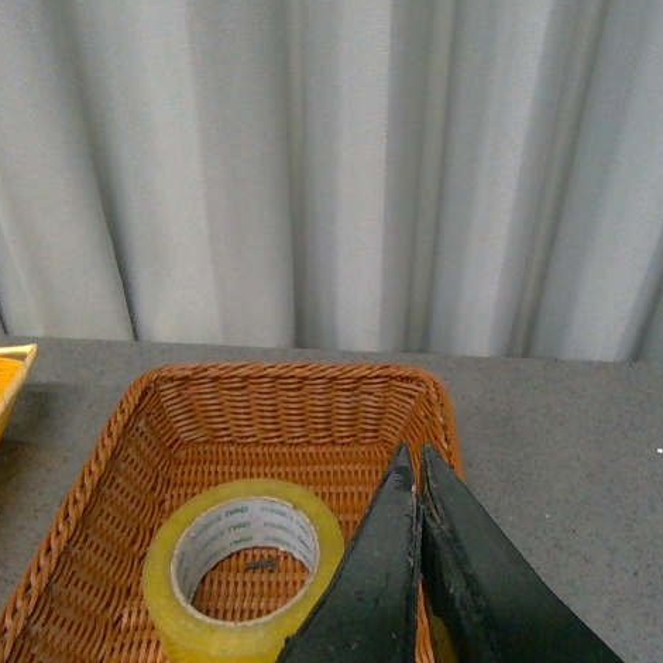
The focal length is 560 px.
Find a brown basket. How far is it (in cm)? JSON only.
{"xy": [192, 429], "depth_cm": 45.0}
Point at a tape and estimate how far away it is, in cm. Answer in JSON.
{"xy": [236, 515], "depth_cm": 34.4}
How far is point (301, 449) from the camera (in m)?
0.449
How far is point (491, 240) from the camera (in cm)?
52.7
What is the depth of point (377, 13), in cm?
41.5
